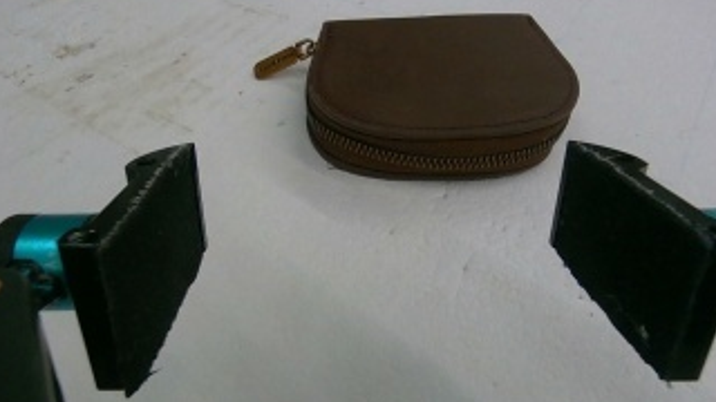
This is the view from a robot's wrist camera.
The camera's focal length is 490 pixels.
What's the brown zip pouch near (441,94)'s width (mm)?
102 millimeters

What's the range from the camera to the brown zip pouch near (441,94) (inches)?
7.3 inches

